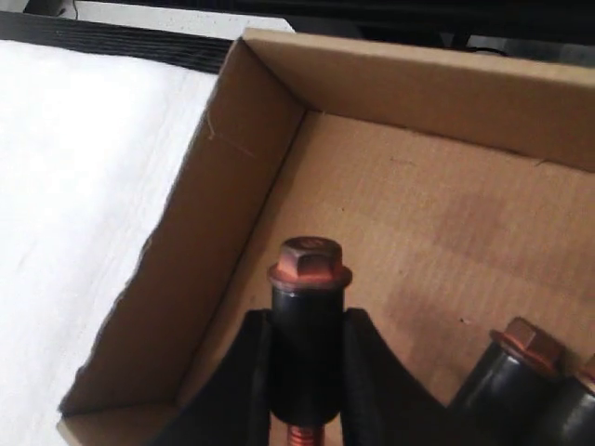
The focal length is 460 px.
Which one is less deep in the scene, the spot at pixel (333, 122) or the spot at pixel (206, 141)?

The spot at pixel (206, 141)

what is distance between the spot at pixel (236, 369) and the cardboard box at (214, 252)
(in cm) No need to be exact. Say it as you would aloud.

Ten centimetres

Distance from the spot at pixel (7, 70) to the spot at pixel (206, 141)? (in cm) No need to be exact. Say it as you would aloud.

Twenty-nine centimetres

I want to know how far the spot at pixel (236, 369) is from the camera. (in cm) No need to be exact. Say it as you would aloud.

Nine centimetres

For the spot at pixel (551, 155) and the cardboard box at (214, 252), which is farther from the camera?

The cardboard box at (214, 252)

